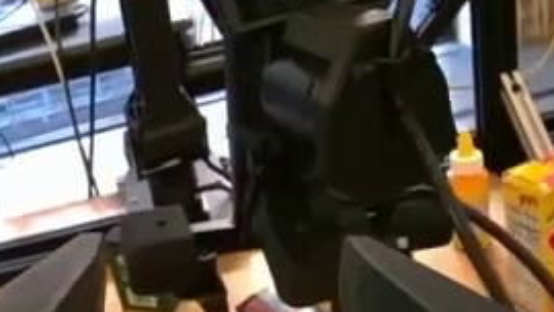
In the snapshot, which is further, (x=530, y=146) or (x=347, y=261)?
(x=530, y=146)

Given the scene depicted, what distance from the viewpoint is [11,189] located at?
278.2cm

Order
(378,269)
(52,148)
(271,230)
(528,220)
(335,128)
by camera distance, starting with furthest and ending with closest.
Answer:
1. (52,148)
2. (528,220)
3. (271,230)
4. (335,128)
5. (378,269)

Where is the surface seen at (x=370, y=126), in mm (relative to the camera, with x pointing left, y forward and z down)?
(-36, 276, -12)

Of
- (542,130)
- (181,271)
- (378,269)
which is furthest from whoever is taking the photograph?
(542,130)

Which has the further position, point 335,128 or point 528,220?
point 528,220

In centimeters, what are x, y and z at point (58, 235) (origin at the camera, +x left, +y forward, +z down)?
(26.1, 76.5, 9.5)

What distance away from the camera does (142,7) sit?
0.58 m

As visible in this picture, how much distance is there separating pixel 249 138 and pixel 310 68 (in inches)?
3.04

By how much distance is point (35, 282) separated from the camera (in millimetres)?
81

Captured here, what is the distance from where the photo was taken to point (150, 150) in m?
0.66

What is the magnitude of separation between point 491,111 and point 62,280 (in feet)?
2.39

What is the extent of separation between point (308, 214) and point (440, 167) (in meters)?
0.07

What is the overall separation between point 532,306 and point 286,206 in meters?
0.31

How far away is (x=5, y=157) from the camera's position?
10.332 ft

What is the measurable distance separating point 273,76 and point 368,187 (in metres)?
0.07

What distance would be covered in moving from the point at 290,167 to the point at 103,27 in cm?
89.0

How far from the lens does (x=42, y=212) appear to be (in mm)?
869

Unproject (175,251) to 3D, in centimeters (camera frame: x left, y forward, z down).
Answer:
(5.7, 36.5, 5.3)

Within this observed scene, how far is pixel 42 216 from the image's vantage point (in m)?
0.85

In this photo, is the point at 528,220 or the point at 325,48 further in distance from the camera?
the point at 528,220

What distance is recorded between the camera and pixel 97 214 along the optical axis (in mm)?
820

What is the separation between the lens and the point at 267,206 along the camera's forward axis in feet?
1.12
